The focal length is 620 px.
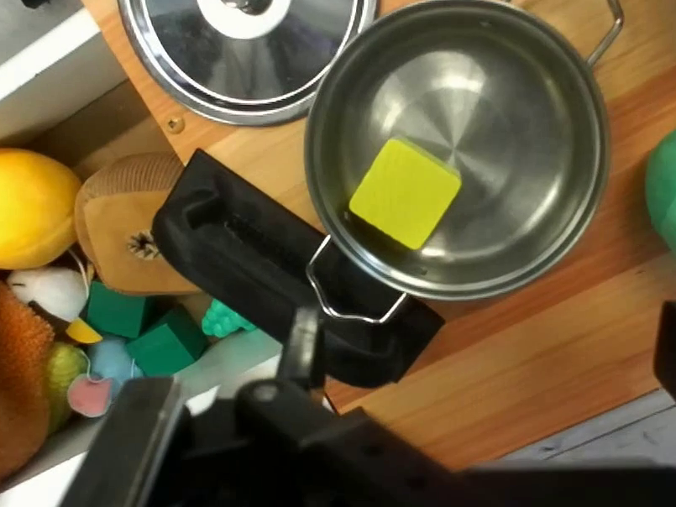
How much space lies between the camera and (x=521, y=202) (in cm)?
24.3

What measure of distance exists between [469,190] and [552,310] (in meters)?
0.067

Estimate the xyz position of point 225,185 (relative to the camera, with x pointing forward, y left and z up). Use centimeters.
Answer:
(26.0, 4.6, 2.8)

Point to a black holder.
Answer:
[263, 269]

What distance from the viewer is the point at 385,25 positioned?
216 millimetres

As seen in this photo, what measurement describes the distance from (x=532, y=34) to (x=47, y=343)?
28.8cm

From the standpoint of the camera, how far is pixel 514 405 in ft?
0.901

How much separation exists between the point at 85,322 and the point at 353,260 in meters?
0.190

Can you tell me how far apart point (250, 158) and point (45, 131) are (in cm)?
16.1

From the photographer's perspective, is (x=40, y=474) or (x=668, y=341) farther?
(x=40, y=474)

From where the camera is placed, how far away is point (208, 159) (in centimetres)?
26.1

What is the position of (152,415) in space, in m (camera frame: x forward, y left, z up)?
(0.106, 0.031, -0.027)

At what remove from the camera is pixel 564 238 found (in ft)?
0.750

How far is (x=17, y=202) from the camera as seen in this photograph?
322mm

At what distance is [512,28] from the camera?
215 mm

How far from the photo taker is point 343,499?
0.088m

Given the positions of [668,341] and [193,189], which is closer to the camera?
[668,341]

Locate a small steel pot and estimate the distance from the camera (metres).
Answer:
(523, 156), 0.240 metres

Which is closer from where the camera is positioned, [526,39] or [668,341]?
[668,341]

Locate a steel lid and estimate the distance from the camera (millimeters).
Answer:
(288, 56), 250 millimeters

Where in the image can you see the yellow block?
(406,194)
